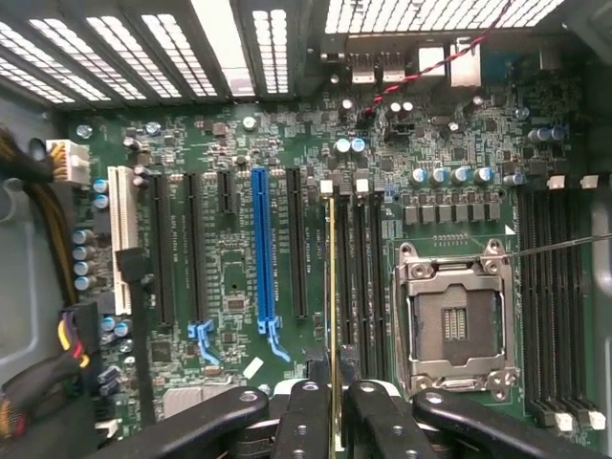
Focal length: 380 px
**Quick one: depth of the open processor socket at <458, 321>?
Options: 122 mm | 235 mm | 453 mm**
235 mm

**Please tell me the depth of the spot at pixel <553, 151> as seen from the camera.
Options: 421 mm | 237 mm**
237 mm

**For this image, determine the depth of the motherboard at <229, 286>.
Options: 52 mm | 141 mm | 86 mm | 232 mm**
232 mm

